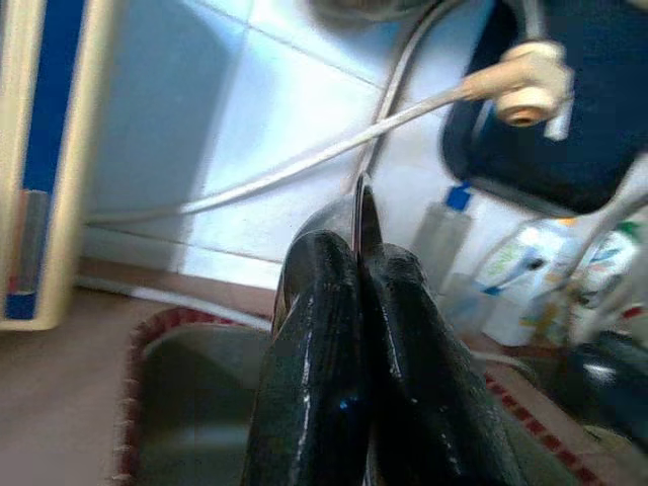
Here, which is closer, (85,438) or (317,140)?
(85,438)

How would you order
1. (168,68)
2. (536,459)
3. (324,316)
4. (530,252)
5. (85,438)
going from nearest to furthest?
(324,316), (85,438), (168,68), (536,459), (530,252)

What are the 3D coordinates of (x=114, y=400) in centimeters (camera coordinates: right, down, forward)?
(-14.4, 10.3, 27.0)

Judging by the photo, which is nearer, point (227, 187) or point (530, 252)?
point (227, 187)

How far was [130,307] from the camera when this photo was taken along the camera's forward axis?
0.370 metres

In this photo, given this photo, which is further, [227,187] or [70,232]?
[227,187]

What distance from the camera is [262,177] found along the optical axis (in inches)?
18.05

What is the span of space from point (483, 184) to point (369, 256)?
0.518 metres

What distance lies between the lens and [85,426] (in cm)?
24.4

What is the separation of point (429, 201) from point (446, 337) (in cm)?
53.0

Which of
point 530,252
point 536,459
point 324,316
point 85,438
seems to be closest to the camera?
point 324,316

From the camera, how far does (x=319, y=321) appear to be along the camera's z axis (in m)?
0.064

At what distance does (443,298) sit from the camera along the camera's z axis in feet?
1.992

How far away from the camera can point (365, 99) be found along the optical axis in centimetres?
47.4

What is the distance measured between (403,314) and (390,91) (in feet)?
1.406

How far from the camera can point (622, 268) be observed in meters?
0.697

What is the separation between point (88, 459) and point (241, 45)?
0.370 metres

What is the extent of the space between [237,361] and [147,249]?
0.509 ft

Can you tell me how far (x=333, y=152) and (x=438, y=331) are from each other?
1.267ft

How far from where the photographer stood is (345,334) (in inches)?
2.45

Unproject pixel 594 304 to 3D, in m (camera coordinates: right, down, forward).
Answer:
(0.466, 0.103, 0.715)

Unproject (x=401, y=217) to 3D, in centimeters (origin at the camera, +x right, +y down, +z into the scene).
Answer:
(9.8, -3.9, 56.2)

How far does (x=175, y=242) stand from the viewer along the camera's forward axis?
448mm
